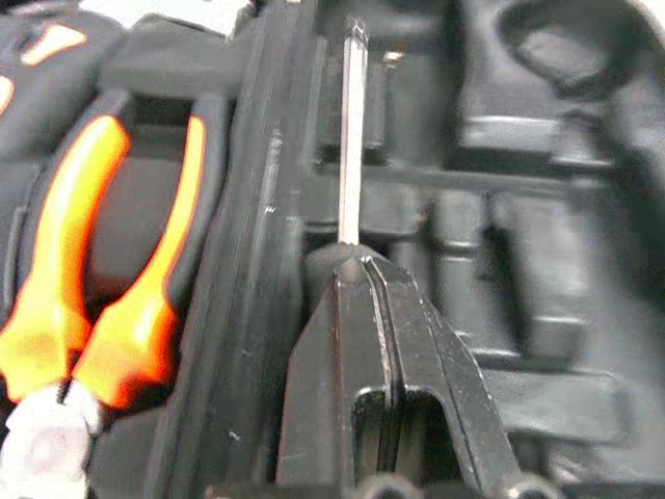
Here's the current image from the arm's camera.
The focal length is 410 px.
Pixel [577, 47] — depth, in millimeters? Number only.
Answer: 166
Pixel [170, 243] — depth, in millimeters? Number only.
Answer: 110
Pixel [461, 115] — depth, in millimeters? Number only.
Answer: 141
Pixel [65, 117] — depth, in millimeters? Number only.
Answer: 132
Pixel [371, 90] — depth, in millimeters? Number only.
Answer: 151
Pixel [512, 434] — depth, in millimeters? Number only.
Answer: 101
